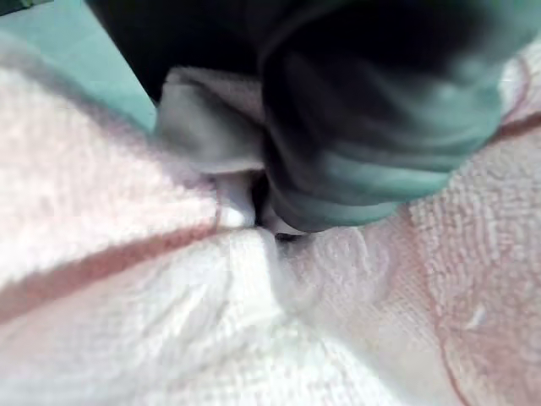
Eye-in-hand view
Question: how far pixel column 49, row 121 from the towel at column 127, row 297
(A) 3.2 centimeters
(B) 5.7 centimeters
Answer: B

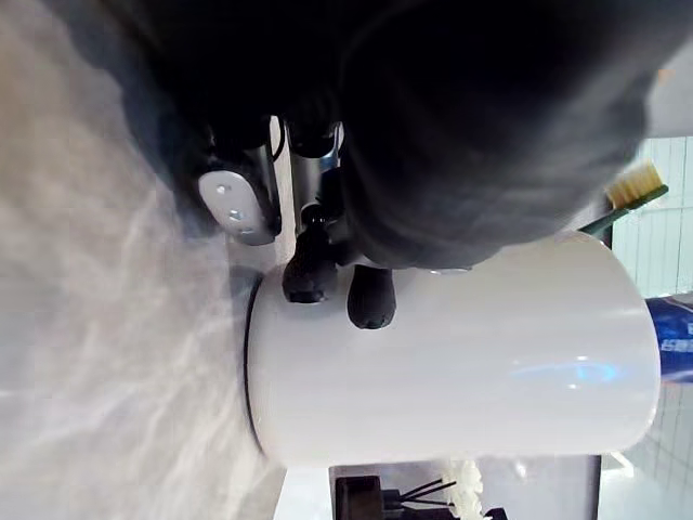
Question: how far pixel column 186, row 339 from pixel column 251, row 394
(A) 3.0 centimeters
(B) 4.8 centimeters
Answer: B

